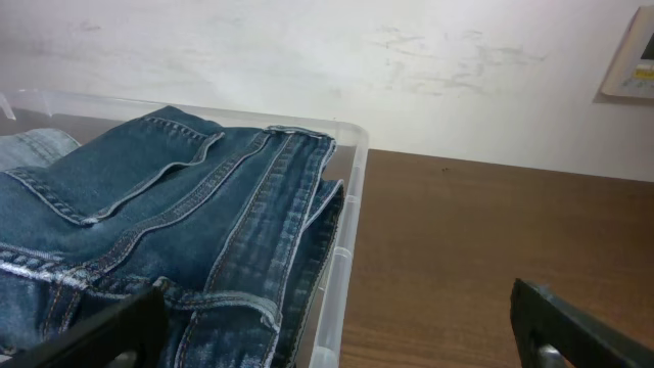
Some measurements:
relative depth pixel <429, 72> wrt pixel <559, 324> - 485 millimeters
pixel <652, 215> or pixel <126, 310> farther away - pixel <652, 215>
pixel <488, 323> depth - 299 millimeters
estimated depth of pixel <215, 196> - 219 millimeters
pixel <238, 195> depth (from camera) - 222 millimeters
